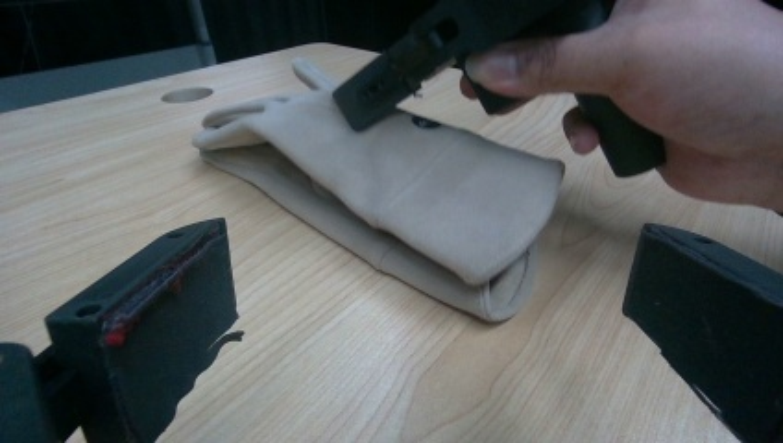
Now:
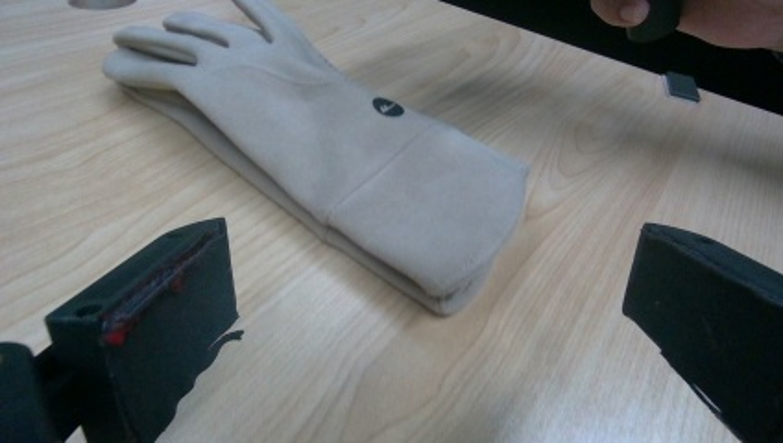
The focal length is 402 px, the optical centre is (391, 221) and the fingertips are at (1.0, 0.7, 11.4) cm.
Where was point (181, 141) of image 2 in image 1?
[253, 197]
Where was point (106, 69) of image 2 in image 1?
[193, 140]
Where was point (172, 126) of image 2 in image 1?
[245, 186]
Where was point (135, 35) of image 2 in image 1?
[217, 110]
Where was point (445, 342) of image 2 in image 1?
[493, 352]
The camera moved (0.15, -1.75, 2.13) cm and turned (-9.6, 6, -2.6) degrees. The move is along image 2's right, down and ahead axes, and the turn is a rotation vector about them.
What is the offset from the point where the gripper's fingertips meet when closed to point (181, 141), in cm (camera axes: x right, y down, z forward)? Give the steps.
Same point in image 1: (253, 197)
Lens distortion: small
Without the rotation = (253, 197) rotated by (9.6, -6, 2.6) degrees = (202, 118)
Disparity in y = 118 - 141 = -23 px
Pixels from centre = 118 - 221 = -103 px
Depth = (focal length * move down - pixels from centre * move ahead) / disparity = (402 * (-1.75) - (-103) * 2.13) / (-23) = (-703.5 - (-219.39)) / (-23) = -484.11 / (-23) = 21.0 cm
Right of the camera = (x - centre x) * depth / focal length = (181 - 391) * 21.0 / 402 = -11.0 cm
Down from the camera = (y - centre y) * depth / focal length = (141 - 221) * 21.0 / 402 = -4.2 cm
Offset = (right, down, depth) - fingertips = (-11.0, -4.2, 21.0) - (1.0, 0.7, 11.4) = (-12.0, -4.9, 9.6) cm
Between the fingers? no
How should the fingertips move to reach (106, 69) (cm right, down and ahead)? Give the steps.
Same point in image 1: (193, 140)
Lens distortion: small, but the parallax is too slight for a reliable depth
Estimated depth ≈ 22.5 cm
Right of the camera ≈ -16.2 cm
Down from the camera ≈ -8.7 cm
Offset = (right, down, depth) - fingertips = (-16.2, -8.7, 22.5) - (1.0, 0.7, 11.4) = (-17.2, -9.4, 11.1) cm
Between the fingers? no
